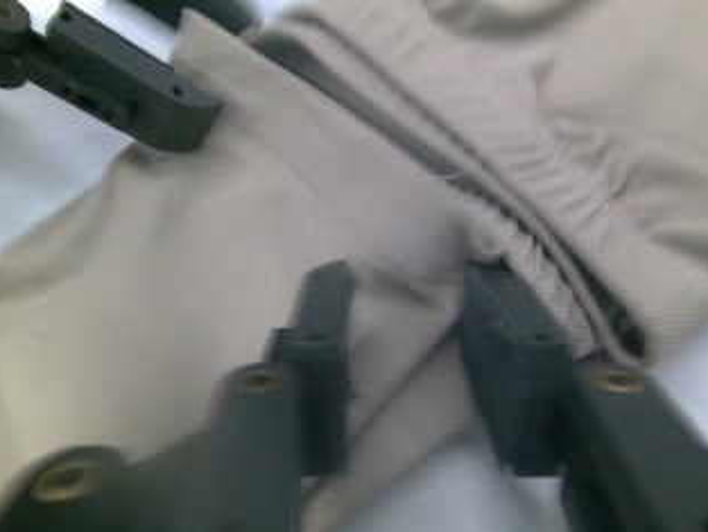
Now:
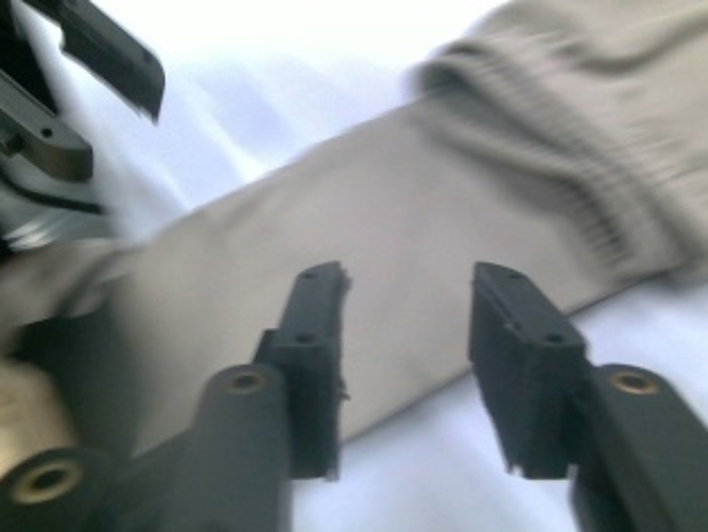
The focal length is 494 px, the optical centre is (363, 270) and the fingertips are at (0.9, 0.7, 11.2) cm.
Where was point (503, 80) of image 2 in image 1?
[358, 59]
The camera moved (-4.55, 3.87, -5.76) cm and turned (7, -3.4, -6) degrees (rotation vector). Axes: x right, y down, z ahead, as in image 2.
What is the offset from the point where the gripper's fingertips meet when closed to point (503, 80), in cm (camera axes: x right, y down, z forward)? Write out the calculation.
Match in image 1: (358, 59)
Lens distortion: small
Corrected for the turn = (358, 59) rotated by (-7, 3.4, 6) degrees = (405, 129)
Disparity in x = 405 − 503 = -98 px
Pixels from centre = 405 − 363 = 42 px
Depth = (focal length × move right − pixels from centre × move ahead) ÷ disparity = (494 × (-4.55) − 42 × (-5.76)) ÷ (-98) = (-2247.7 − (-241.92)) ÷ (-98) = -2005.78 ÷ (-98) = 20.5 cm
Right of the camera = (x − centre x) × depth ÷ focal length = (503 − 363) × 20.5 ÷ 494 = 5.8 cm
Down from the camera = (y − centre y) × depth ÷ focal length = (80 − 270) × 20.5 ÷ 494 = -7.9 cm
From the fingertips = (right, down, depth) − fingertips = (5.8, -7.9, 20.5) − (0.9, 0.7, 11.2) = (4.9, -8.6, 9.3) cm
Would closing now pinch that exact spot? no
